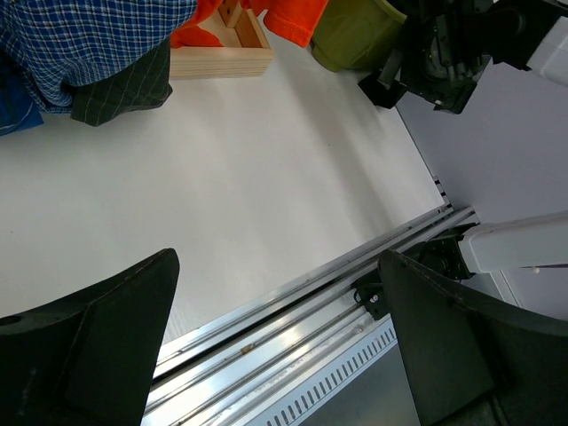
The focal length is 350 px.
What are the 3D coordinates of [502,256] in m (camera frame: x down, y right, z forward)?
(0.050, 0.272, 0.429)

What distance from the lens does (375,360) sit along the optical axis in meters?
0.521

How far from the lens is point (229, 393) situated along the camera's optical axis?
40.7cm

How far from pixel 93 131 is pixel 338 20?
0.448 meters

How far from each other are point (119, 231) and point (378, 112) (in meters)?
0.563

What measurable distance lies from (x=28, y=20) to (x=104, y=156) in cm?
26.3

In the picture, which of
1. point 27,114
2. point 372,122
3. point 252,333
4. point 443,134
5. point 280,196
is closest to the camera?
point 27,114

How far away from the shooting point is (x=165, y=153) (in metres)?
0.466

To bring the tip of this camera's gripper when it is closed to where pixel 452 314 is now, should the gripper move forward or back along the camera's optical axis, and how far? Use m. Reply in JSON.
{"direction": "back", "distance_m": 0.061}

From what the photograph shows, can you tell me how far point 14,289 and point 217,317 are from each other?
21.3 cm

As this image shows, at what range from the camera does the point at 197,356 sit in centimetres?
40.5

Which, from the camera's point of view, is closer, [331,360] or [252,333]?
[252,333]

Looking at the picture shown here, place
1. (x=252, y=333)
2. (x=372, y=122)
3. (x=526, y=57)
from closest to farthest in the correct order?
1. (x=526, y=57)
2. (x=252, y=333)
3. (x=372, y=122)

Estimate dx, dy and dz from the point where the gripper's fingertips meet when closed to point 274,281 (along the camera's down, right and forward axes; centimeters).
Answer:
(7.2, -1.3, 33.5)

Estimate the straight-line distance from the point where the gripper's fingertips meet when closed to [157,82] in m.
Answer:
0.238

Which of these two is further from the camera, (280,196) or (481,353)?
(280,196)

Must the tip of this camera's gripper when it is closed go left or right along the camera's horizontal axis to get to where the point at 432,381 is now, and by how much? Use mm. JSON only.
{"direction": "right", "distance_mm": 45}

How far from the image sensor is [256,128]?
0.555 meters

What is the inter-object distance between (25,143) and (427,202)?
0.675 meters

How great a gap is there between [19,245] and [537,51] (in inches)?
21.88

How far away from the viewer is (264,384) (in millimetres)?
430

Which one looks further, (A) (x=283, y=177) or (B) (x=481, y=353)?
(A) (x=283, y=177)

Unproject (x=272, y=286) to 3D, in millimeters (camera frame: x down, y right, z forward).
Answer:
(97, -18, 480)

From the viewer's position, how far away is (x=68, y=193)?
1.291ft

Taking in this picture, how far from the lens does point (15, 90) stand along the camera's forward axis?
0.259 meters

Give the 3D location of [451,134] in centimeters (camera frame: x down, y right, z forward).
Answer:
(-18.3, 37.2, 77.0)

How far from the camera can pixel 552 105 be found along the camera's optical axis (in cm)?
61.6
